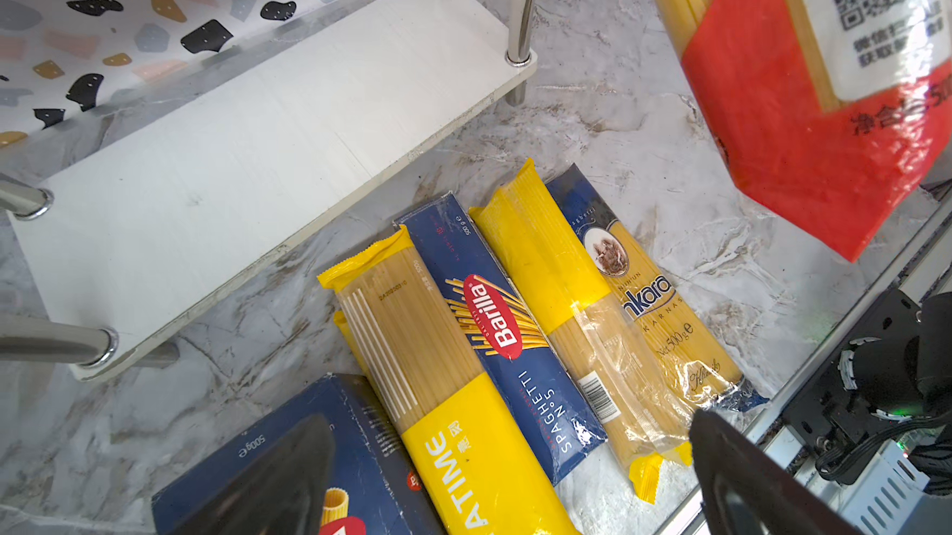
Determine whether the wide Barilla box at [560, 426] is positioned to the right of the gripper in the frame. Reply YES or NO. YES
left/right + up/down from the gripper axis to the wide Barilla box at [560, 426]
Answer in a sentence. You'd move 4.0 centimetres right and 19.0 centimetres down.
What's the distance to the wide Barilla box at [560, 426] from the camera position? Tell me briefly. About 30.5 centimetres.
